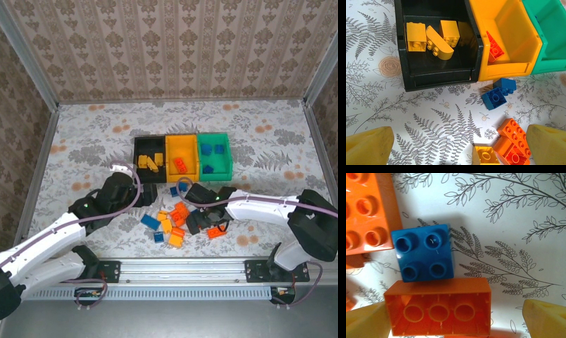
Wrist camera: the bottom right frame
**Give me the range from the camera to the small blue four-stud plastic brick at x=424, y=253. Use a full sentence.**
The z-distance from the camera to the small blue four-stud plastic brick at x=424, y=253 is 0.075 metres.

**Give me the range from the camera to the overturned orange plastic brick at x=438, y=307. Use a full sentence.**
The z-distance from the camera to the overturned orange plastic brick at x=438, y=307 is 0.089 metres.

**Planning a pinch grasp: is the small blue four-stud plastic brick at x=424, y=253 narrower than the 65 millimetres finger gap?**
Yes.

